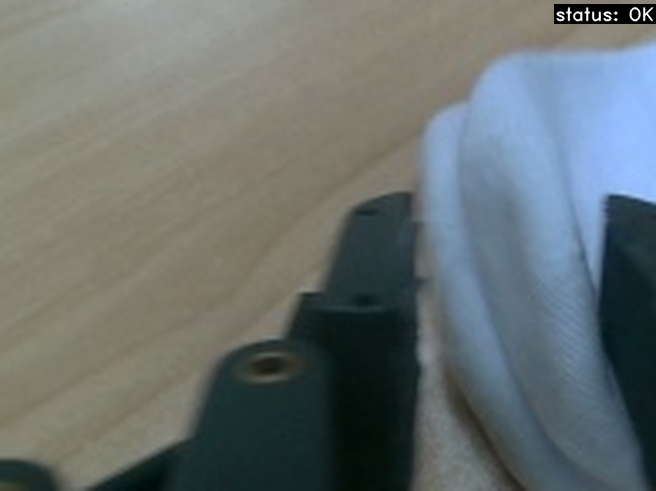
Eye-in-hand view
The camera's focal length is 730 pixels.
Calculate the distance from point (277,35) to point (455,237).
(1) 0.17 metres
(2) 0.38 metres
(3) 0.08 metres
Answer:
3
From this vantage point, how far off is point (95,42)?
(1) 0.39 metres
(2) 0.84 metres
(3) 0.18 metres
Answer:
3
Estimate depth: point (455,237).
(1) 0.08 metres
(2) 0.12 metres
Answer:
2
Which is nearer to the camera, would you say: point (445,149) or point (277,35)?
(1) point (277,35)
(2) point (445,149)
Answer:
2
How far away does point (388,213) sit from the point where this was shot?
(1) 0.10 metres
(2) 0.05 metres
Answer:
1
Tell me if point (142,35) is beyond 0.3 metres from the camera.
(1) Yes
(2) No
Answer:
2
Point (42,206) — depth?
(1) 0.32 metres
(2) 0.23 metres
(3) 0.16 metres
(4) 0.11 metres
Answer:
3
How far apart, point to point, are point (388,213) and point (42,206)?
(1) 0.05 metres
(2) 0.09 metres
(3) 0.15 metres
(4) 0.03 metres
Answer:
2
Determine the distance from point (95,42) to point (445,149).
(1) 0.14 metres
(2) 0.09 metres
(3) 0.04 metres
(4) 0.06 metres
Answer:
2
